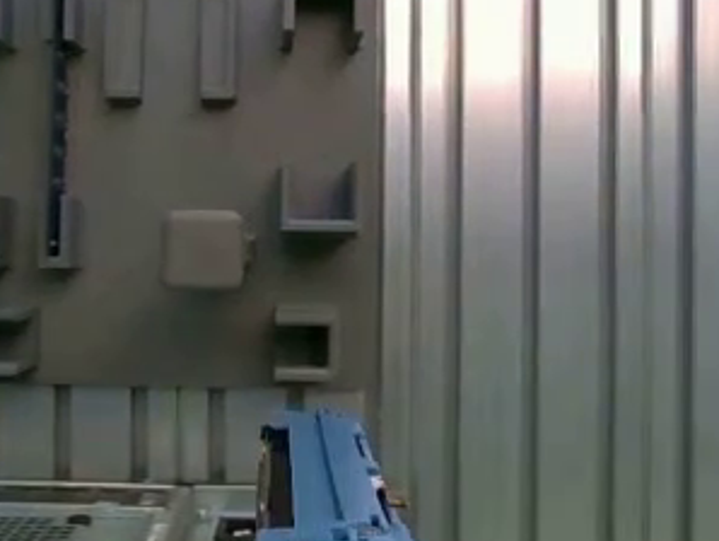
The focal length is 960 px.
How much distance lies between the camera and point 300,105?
47.7cm

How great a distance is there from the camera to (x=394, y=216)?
19.36 inches

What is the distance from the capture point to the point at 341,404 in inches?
18.65

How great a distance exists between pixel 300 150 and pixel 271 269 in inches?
2.40

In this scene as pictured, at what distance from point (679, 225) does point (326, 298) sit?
0.603 feet

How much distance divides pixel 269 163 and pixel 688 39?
0.225 metres

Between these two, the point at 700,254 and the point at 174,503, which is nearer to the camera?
the point at 174,503

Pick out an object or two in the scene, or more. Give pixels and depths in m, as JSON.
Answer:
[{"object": "grey slotted stand", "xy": [167, 167], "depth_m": 0.473}, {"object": "slatted counter", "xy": [662, 257], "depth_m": 0.502}]

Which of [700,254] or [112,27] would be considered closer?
[112,27]

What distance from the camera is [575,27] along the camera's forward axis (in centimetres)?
49.7

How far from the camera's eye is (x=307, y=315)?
0.447 m

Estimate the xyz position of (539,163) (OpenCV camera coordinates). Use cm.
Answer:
(9.1, -5.5, 49.7)

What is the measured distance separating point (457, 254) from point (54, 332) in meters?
0.208

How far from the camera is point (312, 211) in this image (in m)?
0.476

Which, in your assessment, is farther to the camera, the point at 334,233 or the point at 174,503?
the point at 334,233

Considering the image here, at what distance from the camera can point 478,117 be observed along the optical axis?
49.4cm

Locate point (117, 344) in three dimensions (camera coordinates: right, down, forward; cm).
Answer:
(-12.2, 3.7, 47.5)

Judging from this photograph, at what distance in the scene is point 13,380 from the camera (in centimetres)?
47.3
